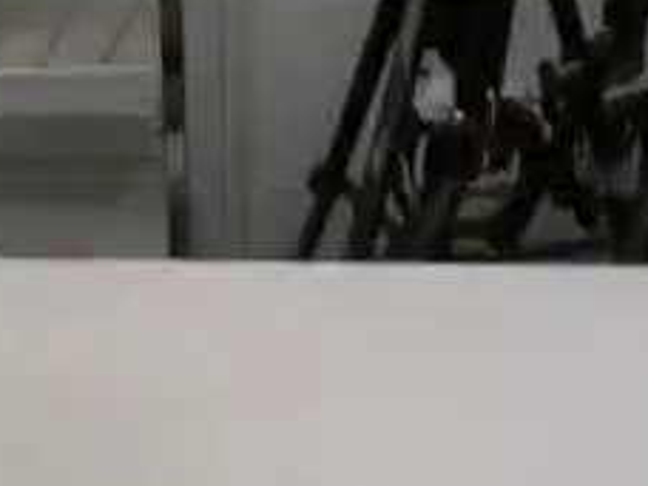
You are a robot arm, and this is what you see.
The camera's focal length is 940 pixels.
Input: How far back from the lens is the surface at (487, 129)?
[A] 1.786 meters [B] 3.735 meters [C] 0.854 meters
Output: C
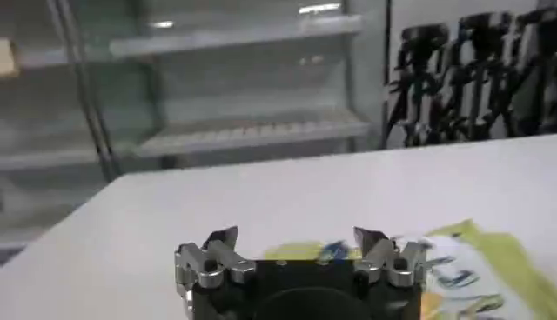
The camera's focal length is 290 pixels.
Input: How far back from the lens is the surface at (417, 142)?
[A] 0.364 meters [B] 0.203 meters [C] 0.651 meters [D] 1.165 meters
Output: D
